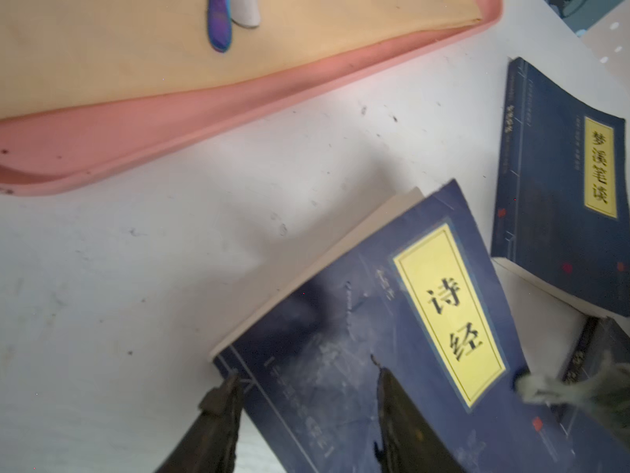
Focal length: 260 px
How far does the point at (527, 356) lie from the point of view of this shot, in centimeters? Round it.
Around 20cm.
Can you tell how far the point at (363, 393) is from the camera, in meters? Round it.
0.12m or so.
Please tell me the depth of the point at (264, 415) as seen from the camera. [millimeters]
Depth: 109mm.
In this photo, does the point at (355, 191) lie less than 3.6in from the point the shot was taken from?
nope
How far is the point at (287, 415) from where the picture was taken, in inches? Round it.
Estimated at 4in.
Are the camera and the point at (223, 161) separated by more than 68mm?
yep
